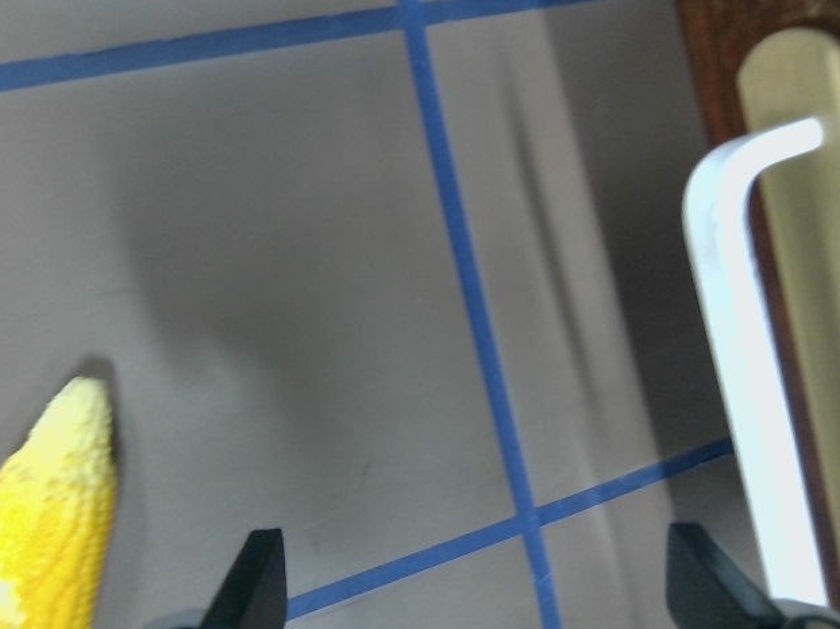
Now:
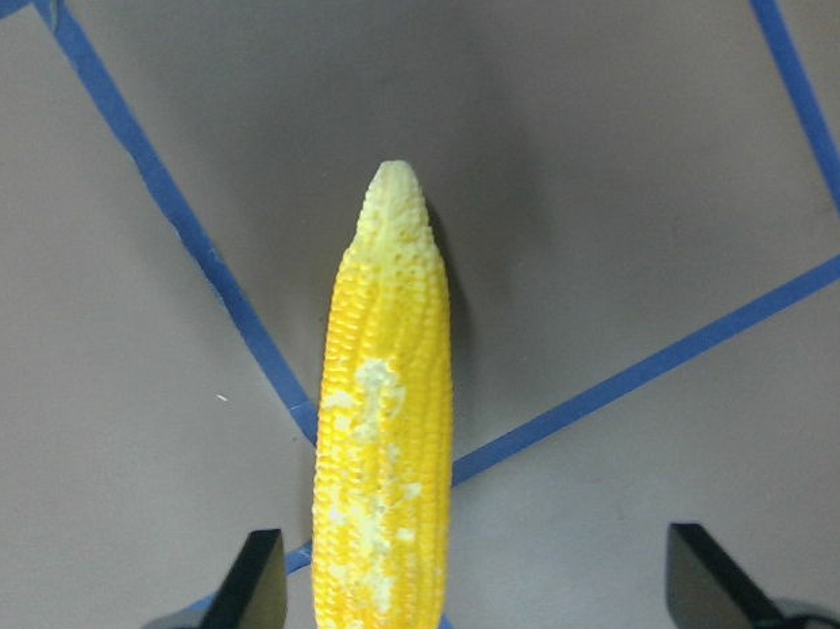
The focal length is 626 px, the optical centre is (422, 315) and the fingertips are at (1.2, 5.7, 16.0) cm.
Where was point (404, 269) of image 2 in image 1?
[56, 495]
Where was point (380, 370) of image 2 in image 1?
[2, 592]
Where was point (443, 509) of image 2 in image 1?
out of view
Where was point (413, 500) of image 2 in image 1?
out of view
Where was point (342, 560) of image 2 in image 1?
out of view
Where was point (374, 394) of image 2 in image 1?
out of view
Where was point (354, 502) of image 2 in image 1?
out of view
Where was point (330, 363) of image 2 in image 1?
out of view
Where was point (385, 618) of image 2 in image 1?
out of view
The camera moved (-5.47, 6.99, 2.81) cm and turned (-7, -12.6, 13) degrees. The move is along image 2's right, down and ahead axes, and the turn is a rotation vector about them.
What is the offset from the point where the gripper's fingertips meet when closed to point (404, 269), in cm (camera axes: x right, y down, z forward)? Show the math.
Match in image 1: (56, 495)
Lens distortion: small
Without the rotation = (56, 495) rotated by (7, 12.6, -13) degrees = (264, 457)
Parallax in y = 457 - 269 = 188 px
Pixels from centre = 457 - 315 = 142 px
Depth = (focal length · move down - pixels from centre · move ahead) / parallax = (626 · 6.99 - 142 · 2.81) / 188 = (4375.74 - 399.02) / 188 = 3976.72 / 188 = 21.2 cm
Right of the camera = (x - centre x) · depth / focal length = (404 - 422) · 21.2 / 626 = -0.6 cm
Down from the camera = (y - centre y) · depth / focal length = (269 - 315) · 21.2 / 626 = -1.6 cm
Offset = (right, down, depth) - fingertips = (-0.6, -1.6, 21.2) - (1.2, 5.7, 16.0) = (-1.8, -7.3, 5.2) cm
Between the fingers? no
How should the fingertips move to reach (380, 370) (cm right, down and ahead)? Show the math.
Match in image 1: (2, 592)
Lens distortion: small
Without the rotation = (2, 592) rotated by (7, 12.6, -13) degrees = (244, 543)
Parallax in y = 543 - 370 = 173 px
Pixels from centre = 543 - 315 = 228 px
Depth = (focal length · move down - pixels from centre · move ahead) / parallax = (626 · 6.99 - 228 · 2.81) / 173 = (4375.74 - 640.68) / 173 = 3735.06 / 173 = 21.6 cm
Right of the camera = (x - centre x) · depth / focal length = (380 - 422) · 21.6 / 626 = -1.4 cm
Down from the camera = (y - centre y) · depth / focal length = (370 - 315) · 21.6 / 626 = 1.9 cm
Offset = (right, down, depth) - fingertips = (-1.4, 1.9, 21.6) - (1.2, 5.7, 16.0) = (-2.6, -3.8, 5.6) cm
Between the fingers? no
